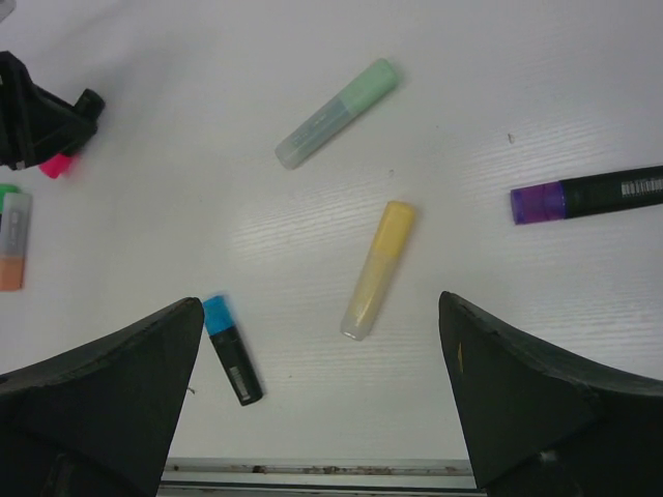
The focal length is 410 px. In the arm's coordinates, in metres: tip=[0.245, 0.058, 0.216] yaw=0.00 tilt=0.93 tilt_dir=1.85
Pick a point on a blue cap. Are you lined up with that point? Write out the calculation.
Blue cap: at (220, 320)
Where the gripper would land, going straight down: (412, 275)
Offset right in the image ≈ -0.175 m
Offset up in the image ≈ -0.042 m
Image right, in the arm's axes = (cos(yaw), sin(yaw)) = (cos(0.00), sin(0.00)) = (1.000, 0.000)
Image up, in the arm's axes = (-sin(yaw), cos(yaw)) = (0.000, 1.000)
Move = offset right × image right + offset up × image up = -0.175 × (1.000, 0.000) + (-0.042) × (0.000, 1.000) = (-0.175, -0.042) m
New position = tip + move = (0.245, 0.058) + (-0.175, -0.042) = (0.070, 0.016) m
Distance to move = √((-0.175)² + (-0.042)²) = 0.180 m
Lined up (within 0.02 m)? 0.180 ≥ 0.02, so no
